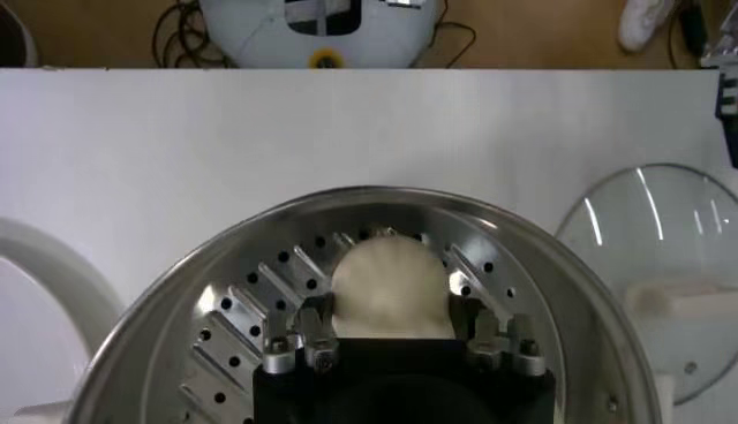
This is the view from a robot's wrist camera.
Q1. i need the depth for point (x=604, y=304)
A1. Somewhere near 19.2 centimeters.

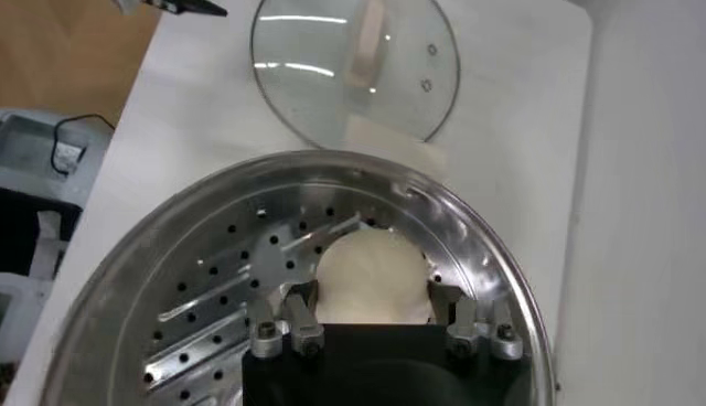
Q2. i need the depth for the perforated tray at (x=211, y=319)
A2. Somewhere near 26.3 centimeters.

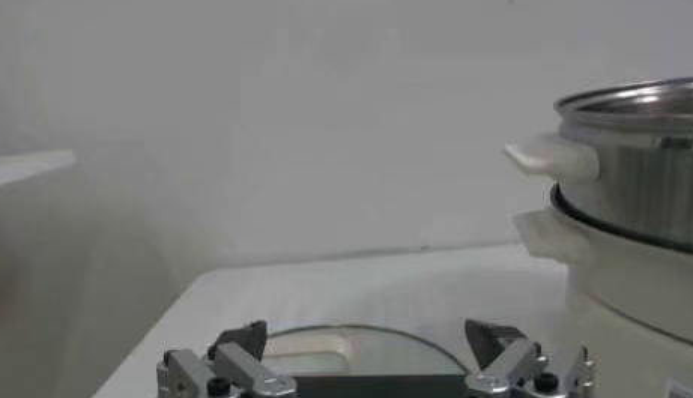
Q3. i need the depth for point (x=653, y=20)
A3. Somewhere near 62.5 centimeters.

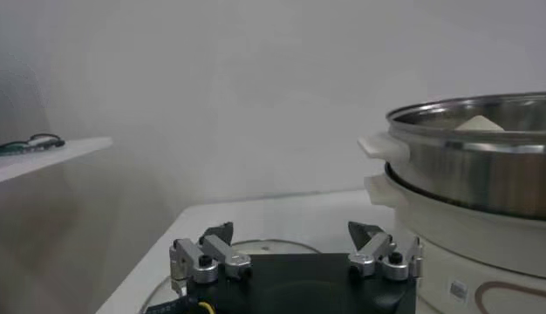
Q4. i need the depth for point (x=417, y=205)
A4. Somewhere near 31.0 centimeters.

